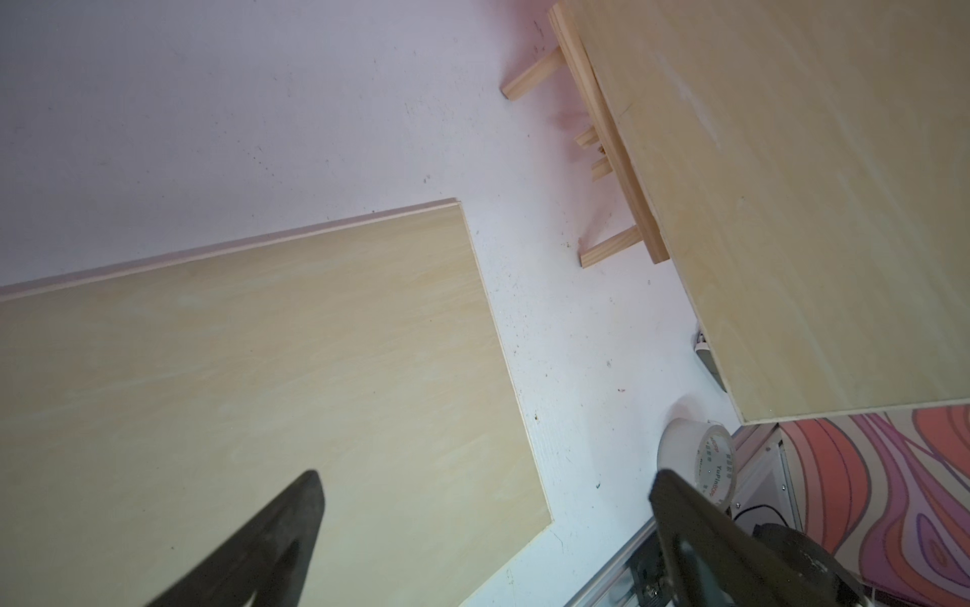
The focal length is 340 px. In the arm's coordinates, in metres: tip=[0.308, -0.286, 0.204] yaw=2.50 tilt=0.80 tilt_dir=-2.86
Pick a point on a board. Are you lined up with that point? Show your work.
Board: pixel (190, 380)
Going straight down, the gripper lands at: (356, 403)
Error right in the image ≈ -0.096 m
Error up in the image ≈ 0.020 m
Image right, in the arm's axes = (cos(yaw), sin(yaw)) = (cos(2.50), sin(2.50)) = (-0.801, 0.598)
Image up, in the arm's axes = (-sin(yaw), cos(yaw)) = (-0.598, -0.801)
Move = error right × image right + error up × image up = -0.096 × (-0.801, 0.598) + 0.020 × (-0.598, -0.801) = (0.065, -0.073) m
Target = tip + move = (0.308, -0.286) + (0.065, -0.073) = (0.373, -0.359) m
Distance to move = √(0.065² + (-0.073)²) = 0.098 m
Lined up (within 0.02 m)? 0.098 ≥ 0.02, so no
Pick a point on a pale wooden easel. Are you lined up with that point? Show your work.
Pale wooden easel: pixel (571, 53)
Going straight down, the gripper lands at: (356, 403)
Error right in the image ≈ 0.144 m
Error up in the image ≈ 0.266 m
Image right, in the arm's axes = (cos(yaw), sin(yaw)) = (cos(2.50), sin(2.50)) = (-0.801, 0.598)
Image up, in the arm's axes = (-sin(yaw), cos(yaw)) = (-0.598, -0.801)
Move = error right × image right + error up × image up = 0.144 × (-0.801, 0.598) + 0.266 × (-0.598, -0.801) = (-0.274, -0.127) m
Target = tip + move = (0.308, -0.286) + (-0.274, -0.127) = (0.034, -0.413) m
Distance to move = √((-0.274)² + (-0.127)²) = 0.302 m
Lined up (within 0.02 m)? 0.302 ≥ 0.02, so no
